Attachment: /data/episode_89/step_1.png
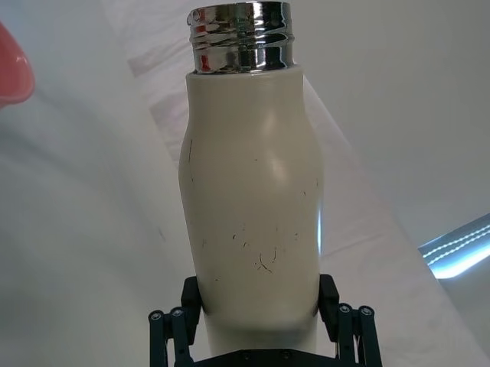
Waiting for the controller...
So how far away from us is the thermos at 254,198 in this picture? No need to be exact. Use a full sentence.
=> The range from the camera to the thermos at 254,198 is 5 inches.
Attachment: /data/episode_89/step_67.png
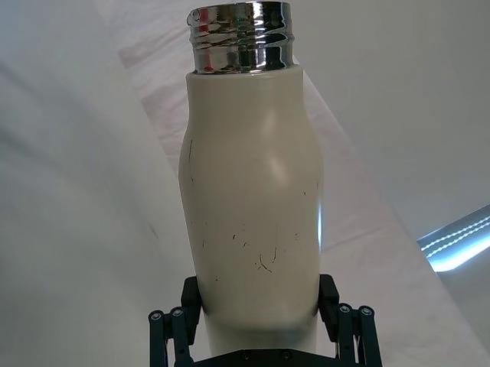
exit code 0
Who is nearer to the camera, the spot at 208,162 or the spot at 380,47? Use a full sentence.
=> Of the spot at 208,162 and the spot at 380,47, the one in front from the camera's view is the spot at 208,162.
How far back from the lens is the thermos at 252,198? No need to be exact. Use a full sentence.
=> The picture puts the thermos at 252,198 at a depth of 5 inches.
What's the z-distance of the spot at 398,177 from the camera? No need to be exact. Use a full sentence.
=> The z-distance from the camera to the spot at 398,177 is 28 inches.
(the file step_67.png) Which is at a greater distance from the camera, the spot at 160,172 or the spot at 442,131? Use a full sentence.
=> Looking at the spot at 160,172 and the spot at 442,131, the one further back is the spot at 442,131.
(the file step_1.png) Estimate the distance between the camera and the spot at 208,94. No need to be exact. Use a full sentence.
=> Relative to the camera, the spot at 208,94 sits at a depth of 4 inches.
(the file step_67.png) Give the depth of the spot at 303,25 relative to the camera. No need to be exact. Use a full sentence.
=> The spot at 303,25 appears at a camera distance of 26 inches.
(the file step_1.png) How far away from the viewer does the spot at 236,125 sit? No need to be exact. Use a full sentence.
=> The camera is separated from the spot at 236,125 by 4 inches.
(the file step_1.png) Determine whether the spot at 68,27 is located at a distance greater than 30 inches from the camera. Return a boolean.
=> false
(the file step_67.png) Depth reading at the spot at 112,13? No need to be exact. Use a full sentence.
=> The camera is separated from the spot at 112,13 by 28 inches.
